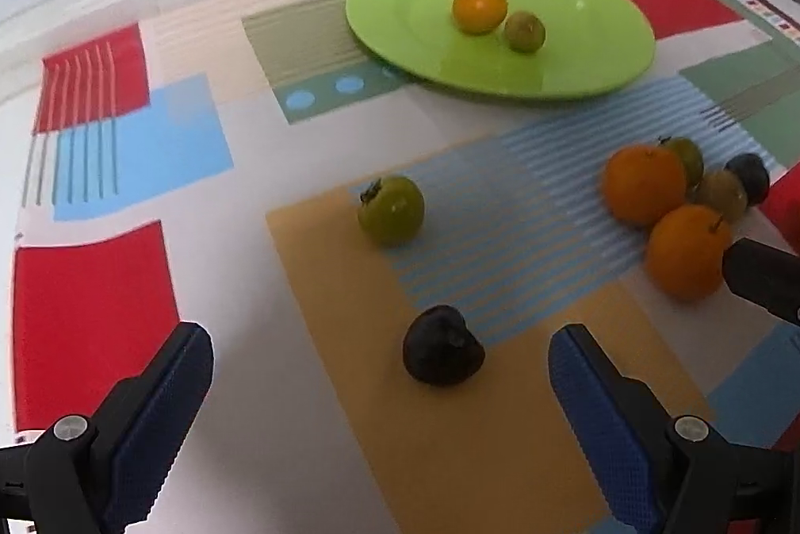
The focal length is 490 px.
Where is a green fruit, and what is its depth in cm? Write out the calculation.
Position in the image: (390, 208)
Endpoints: (375, 179), (407, 243)
Size in the image = sqrt((407 - 375)^2 + (243 - 179)^2) = 72 px
Real size: about 2.9 cm
Distance from the camera = focal length * real size / size in the image = 490 * 2.9 / 72 = 19.7 cm
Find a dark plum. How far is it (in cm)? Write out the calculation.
Position in the image: (442, 356)
Endpoints: (407, 371), (470, 329)
Size in the image = sqrt((470 - 407)^2 + (371 - 329)^2) = 76 px
Real size: about 2.5 cm
Distance from the camera = focal length * real size / size in the image = 490 * 2.5 / 76 = 16.1 cm
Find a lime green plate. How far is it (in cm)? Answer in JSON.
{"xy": [591, 64], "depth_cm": 27.5}
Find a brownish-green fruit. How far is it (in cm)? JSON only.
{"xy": [523, 30], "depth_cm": 27.8}
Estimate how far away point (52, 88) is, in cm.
28.4
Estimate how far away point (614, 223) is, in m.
0.209
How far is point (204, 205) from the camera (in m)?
0.226
